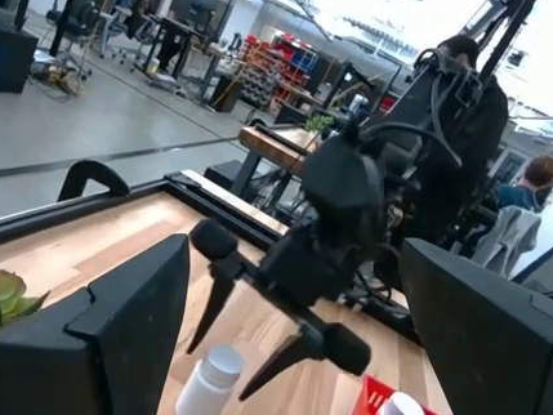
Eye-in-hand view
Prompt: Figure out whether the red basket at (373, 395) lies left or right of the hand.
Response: right

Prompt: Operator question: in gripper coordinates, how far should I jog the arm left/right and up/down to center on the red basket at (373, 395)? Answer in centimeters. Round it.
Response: 11 cm to the right and 31 cm down

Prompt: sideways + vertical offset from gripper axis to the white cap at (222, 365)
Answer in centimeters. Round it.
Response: 5 cm to the left and 21 cm down

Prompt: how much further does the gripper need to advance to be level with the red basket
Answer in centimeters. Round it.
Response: 25 cm

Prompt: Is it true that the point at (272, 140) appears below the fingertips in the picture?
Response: no

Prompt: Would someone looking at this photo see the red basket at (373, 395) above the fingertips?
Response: no

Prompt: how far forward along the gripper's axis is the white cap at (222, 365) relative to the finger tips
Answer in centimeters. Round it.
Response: 18 cm

